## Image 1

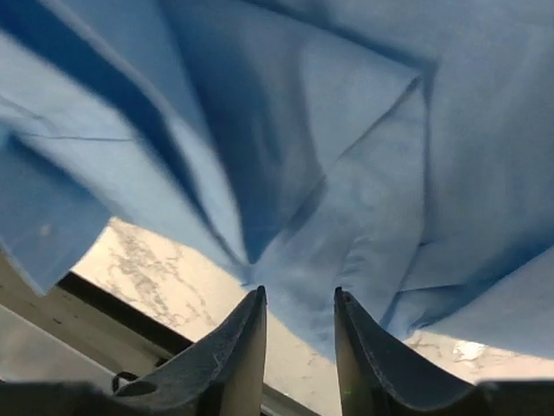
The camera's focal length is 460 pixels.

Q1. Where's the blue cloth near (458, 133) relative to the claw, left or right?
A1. right

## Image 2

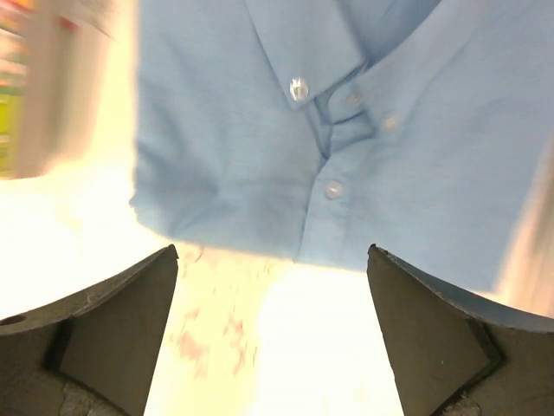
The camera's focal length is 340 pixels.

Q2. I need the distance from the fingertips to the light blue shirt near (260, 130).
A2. ~12.8 cm

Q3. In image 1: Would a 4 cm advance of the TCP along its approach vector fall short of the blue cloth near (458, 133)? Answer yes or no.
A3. no

